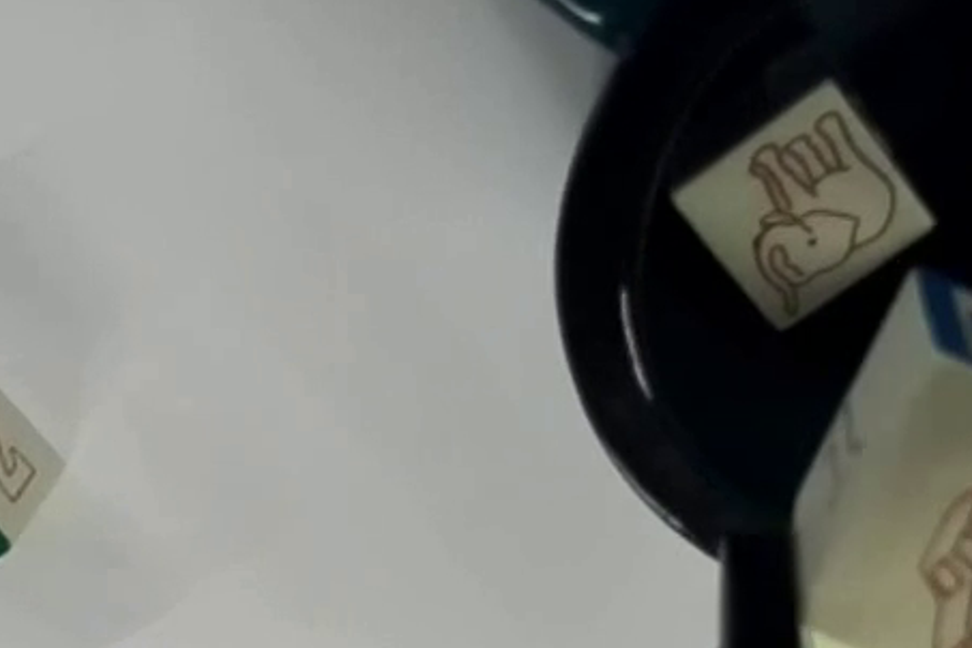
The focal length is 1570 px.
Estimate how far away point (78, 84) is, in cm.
27.5
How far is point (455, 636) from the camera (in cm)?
33.2
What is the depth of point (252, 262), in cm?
29.2
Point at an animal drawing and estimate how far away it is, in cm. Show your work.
Pixel: (805, 204)
Edge pixels: (754, 250), (871, 156)
Size in the image = sqrt((871 - 754)^2 + (250 - 156)^2) = 150 px
Actual size ≈ 2.2 cm
Depth = focal length * actual size / size in the image = 1570 * 2.2 / 150 = 23.0 cm
